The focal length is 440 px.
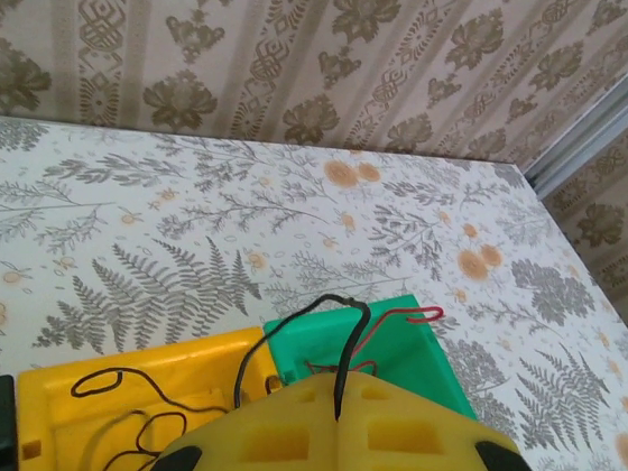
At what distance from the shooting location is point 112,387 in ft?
0.743

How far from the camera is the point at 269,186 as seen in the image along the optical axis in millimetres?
437

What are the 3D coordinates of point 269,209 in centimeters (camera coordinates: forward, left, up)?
(42.0, 4.2, 2.5)

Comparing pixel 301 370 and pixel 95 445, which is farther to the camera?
pixel 301 370

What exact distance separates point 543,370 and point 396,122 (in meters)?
0.322

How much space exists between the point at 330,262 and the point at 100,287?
0.634 ft

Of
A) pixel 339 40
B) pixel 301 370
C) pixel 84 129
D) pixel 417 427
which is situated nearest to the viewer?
pixel 417 427

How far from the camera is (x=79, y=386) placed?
0.692 feet

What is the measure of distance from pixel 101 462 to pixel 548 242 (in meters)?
0.563

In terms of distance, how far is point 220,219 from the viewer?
0.391 m

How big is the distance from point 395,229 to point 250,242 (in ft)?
0.552

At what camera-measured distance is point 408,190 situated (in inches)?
20.67

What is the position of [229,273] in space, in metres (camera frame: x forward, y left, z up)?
(0.362, 0.069, -0.031)

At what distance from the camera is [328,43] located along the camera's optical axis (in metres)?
0.415

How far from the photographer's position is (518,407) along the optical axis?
1.298 ft

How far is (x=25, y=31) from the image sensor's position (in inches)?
13.37

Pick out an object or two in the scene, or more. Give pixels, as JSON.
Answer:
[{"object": "black cable", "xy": [361, 323]}]

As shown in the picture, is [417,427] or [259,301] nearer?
[417,427]
